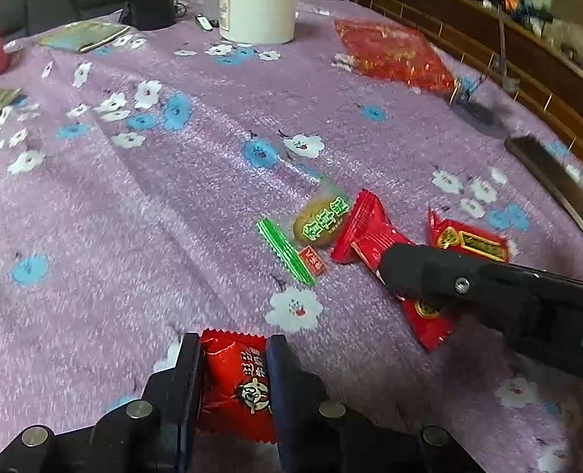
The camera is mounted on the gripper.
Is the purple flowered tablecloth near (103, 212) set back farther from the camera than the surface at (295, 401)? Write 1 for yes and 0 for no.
1
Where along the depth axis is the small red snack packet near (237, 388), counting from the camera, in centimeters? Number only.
10.1
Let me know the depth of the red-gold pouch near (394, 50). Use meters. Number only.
0.339
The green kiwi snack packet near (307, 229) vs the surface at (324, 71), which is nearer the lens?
green kiwi snack packet near (307, 229)
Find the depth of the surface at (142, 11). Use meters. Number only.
0.342
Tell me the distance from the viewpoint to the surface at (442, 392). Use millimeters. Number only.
128
